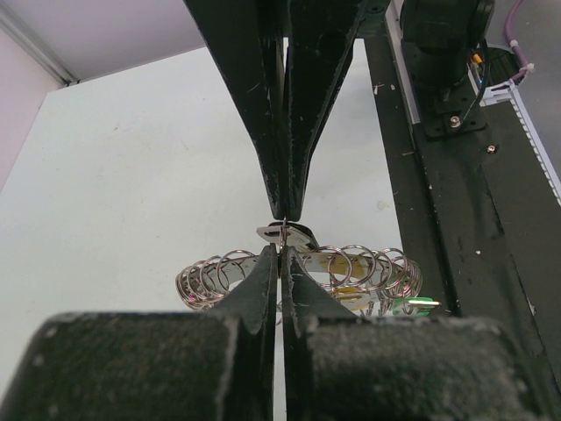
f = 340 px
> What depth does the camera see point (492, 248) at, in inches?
13.7in
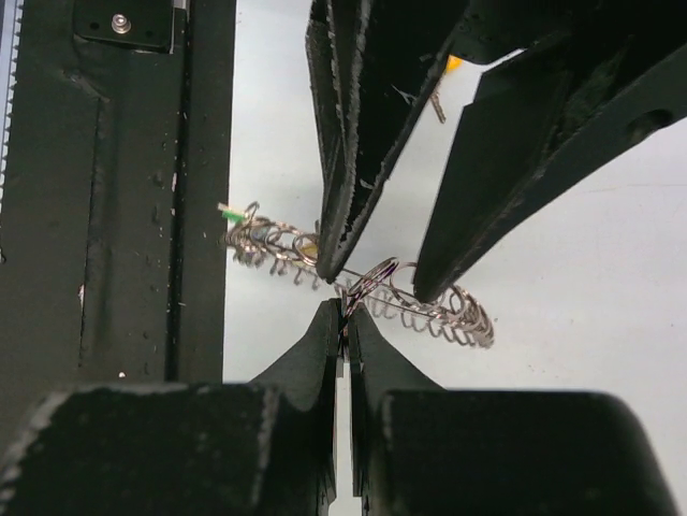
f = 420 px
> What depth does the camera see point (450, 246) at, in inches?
4.7in
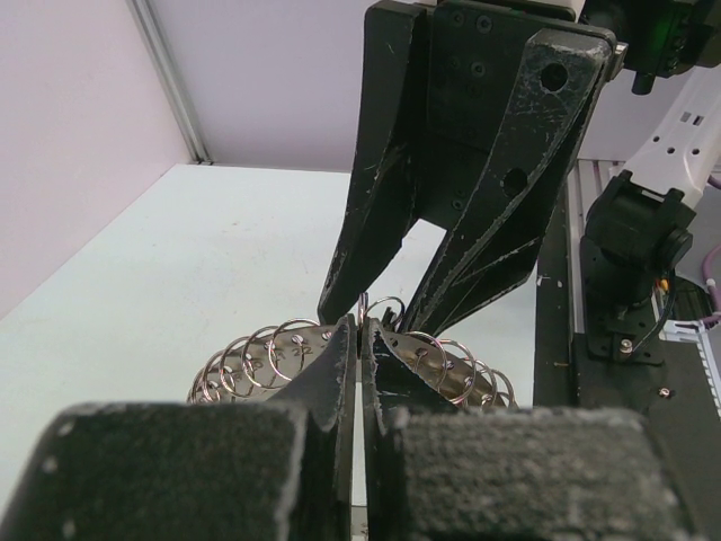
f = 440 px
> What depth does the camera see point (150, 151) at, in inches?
32.5in
